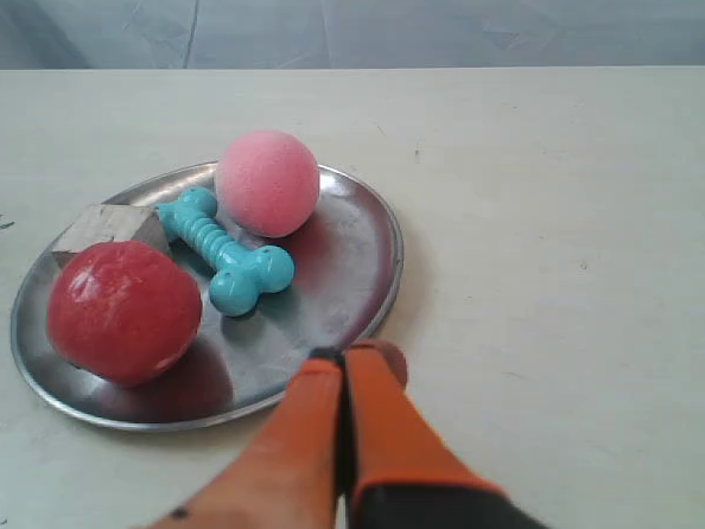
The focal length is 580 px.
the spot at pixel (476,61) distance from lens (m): 0.77
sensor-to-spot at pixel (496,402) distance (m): 0.32
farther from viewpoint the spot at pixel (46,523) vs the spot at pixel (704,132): spot at pixel (704,132)
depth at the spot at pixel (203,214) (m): 0.43
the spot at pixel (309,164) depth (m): 0.41
